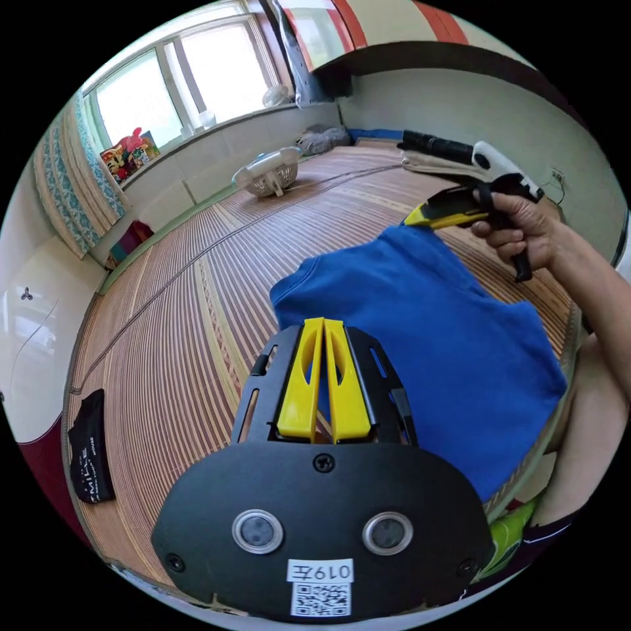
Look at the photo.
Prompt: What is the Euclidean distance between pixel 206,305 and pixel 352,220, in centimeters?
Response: 58.3 cm

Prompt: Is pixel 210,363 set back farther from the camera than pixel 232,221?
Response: nope

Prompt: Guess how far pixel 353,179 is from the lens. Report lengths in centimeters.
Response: 90.3 cm

